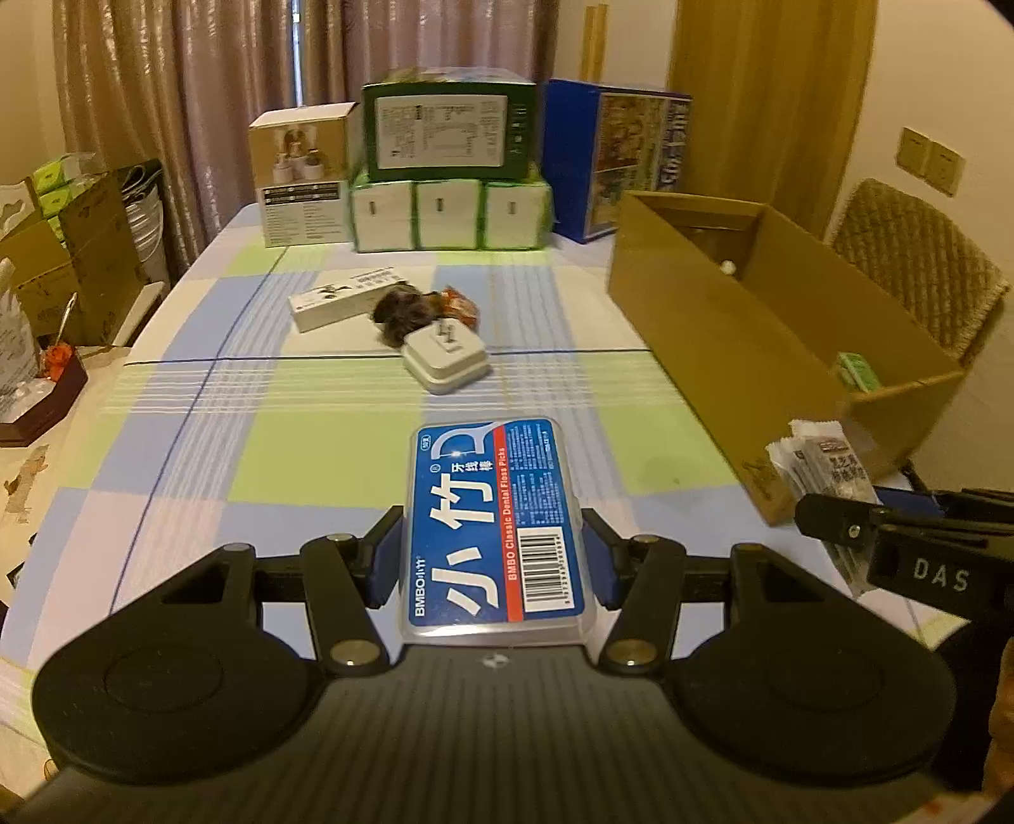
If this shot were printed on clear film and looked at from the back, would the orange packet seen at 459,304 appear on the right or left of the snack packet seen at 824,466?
right
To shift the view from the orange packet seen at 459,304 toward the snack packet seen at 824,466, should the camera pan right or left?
right
